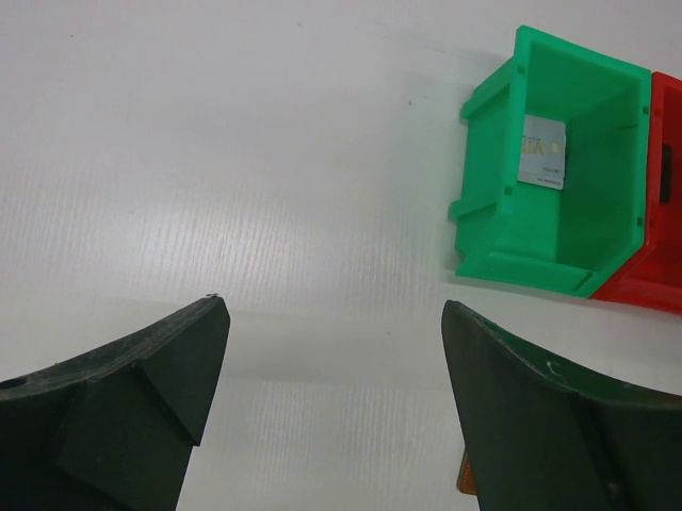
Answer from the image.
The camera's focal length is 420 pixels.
left or right for the green bin near <524, 233> Answer: right
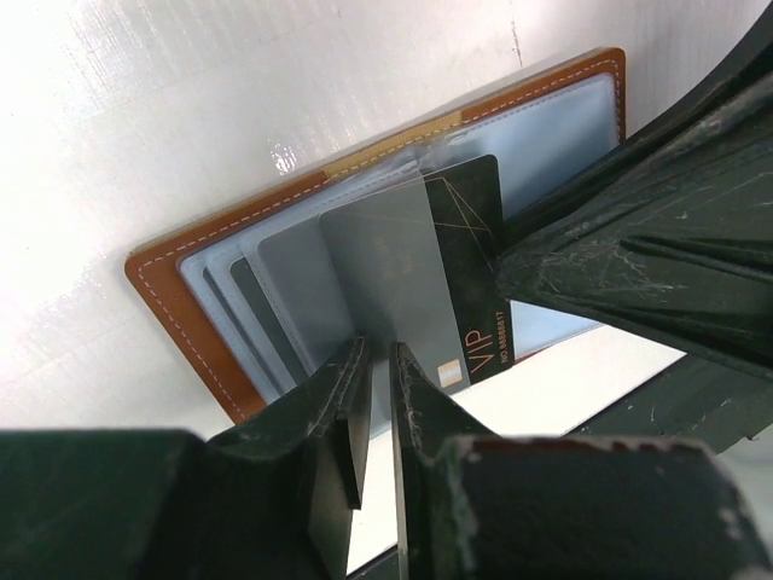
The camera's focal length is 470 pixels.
left or right for the card holder near <575, 96> Answer: right
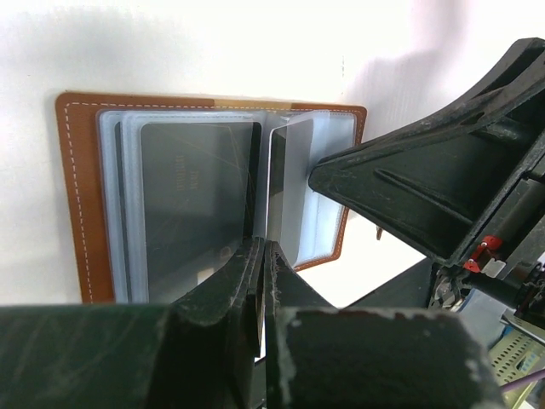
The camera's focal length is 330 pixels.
left or right for the card holder near <120, 140> Answer: left
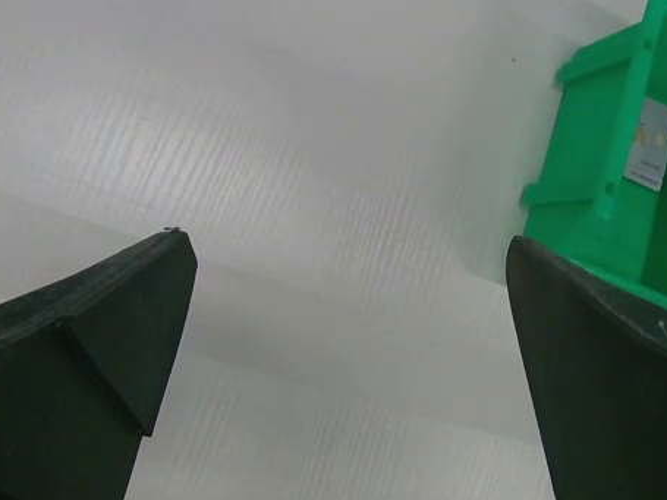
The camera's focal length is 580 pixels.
left or right for the green bin near <660, 214> Answer: right
